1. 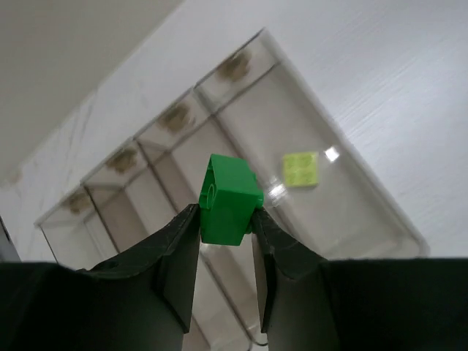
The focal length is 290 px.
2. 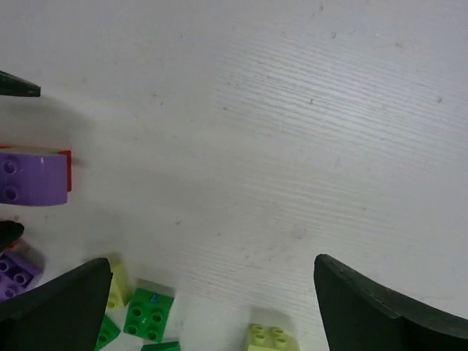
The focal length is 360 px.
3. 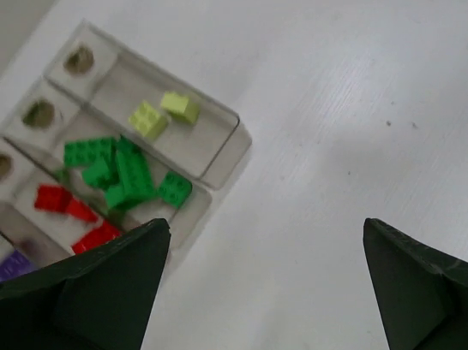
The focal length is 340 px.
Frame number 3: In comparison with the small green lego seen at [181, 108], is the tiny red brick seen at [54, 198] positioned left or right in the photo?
left
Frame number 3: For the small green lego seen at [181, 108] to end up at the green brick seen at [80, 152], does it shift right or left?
left
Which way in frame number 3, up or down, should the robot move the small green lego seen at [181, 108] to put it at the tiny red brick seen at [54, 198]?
down
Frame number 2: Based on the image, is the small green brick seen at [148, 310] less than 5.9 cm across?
yes
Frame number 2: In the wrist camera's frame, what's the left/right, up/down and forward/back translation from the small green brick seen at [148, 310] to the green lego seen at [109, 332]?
left: 4 cm, down: 2 cm, forward: 2 cm
